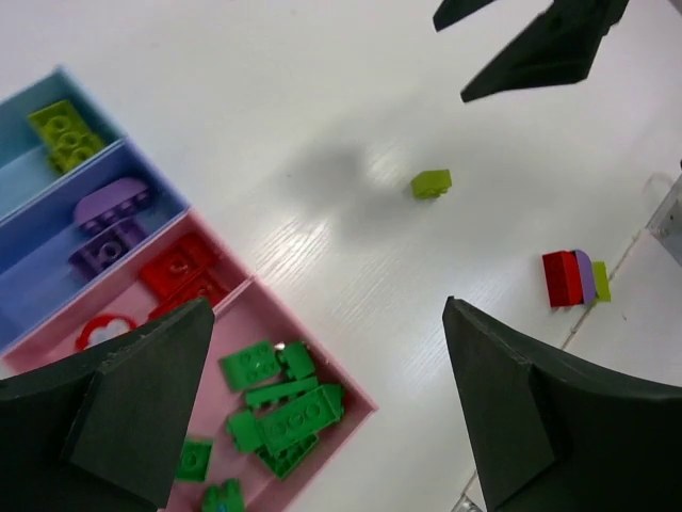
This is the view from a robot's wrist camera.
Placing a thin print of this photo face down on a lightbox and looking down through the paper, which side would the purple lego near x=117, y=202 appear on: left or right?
right
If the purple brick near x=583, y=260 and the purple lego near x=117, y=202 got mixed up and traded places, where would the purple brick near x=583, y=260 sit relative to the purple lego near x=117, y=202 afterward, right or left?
left
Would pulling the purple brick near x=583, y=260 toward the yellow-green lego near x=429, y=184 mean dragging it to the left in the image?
yes
